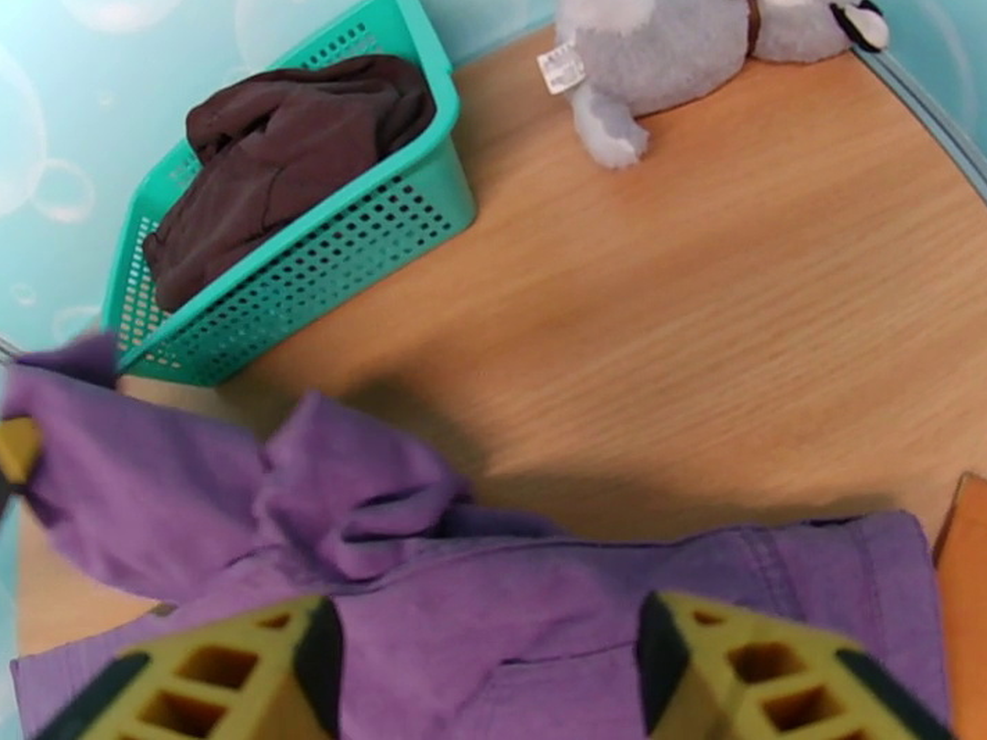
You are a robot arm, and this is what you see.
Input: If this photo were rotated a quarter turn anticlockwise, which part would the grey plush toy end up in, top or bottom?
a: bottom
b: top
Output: b: top
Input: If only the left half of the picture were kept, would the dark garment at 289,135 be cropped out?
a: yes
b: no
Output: b: no
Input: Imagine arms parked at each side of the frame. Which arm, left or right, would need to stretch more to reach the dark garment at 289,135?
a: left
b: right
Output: b: right
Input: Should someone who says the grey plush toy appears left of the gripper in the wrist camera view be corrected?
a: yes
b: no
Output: a: yes
